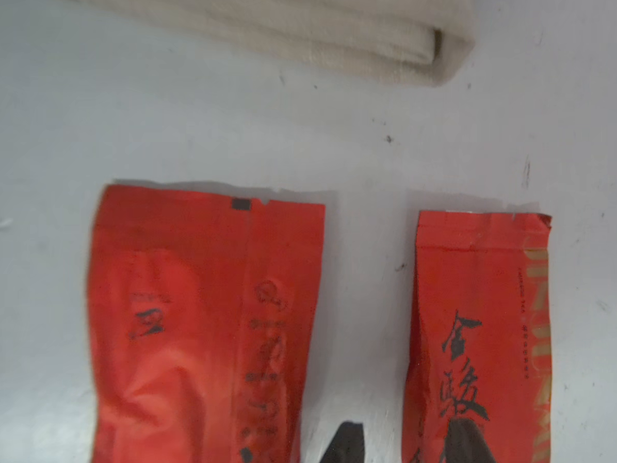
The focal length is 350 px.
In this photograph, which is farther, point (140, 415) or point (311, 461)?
point (311, 461)

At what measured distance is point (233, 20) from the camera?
91mm

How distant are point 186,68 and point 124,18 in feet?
0.056

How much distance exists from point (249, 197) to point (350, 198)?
0.101ft

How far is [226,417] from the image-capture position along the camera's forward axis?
98mm

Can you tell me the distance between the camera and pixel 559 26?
11.9 centimetres

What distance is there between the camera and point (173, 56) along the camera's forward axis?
0.102 m

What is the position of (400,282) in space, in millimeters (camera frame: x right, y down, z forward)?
(33, 16, 115)

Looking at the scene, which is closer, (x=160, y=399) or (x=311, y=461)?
(x=160, y=399)

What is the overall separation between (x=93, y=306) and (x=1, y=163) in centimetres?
3.9

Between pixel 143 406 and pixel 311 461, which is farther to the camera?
pixel 311 461

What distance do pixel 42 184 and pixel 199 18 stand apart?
56 millimetres

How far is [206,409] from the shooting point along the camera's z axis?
9.7 centimetres

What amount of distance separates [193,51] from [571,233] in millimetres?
149

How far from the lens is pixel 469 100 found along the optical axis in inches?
4.55

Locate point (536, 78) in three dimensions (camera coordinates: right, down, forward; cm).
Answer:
(8.8, -5.5, 11.9)

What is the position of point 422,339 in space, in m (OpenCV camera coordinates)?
(0.037, 0.032, 0.106)

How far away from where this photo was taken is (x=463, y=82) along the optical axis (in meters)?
0.115

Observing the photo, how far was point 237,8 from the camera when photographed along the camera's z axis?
0.087 metres

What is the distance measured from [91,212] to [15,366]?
0.040 m

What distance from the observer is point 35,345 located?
0.342ft
